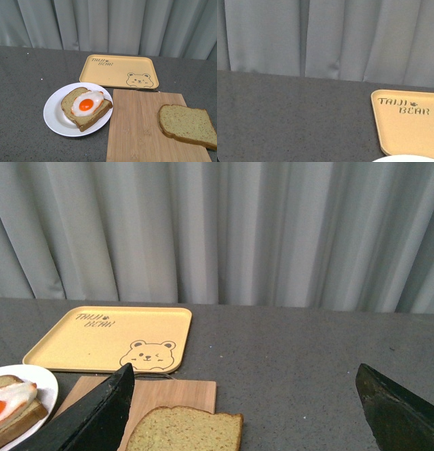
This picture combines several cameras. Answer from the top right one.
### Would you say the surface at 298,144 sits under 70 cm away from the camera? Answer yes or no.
Yes.

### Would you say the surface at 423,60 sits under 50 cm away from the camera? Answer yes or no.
No.

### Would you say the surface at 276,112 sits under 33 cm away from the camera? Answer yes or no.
No.

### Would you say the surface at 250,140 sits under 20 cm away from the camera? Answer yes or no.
No.

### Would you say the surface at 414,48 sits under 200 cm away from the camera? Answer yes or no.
Yes.

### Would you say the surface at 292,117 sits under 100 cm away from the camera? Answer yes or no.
Yes.

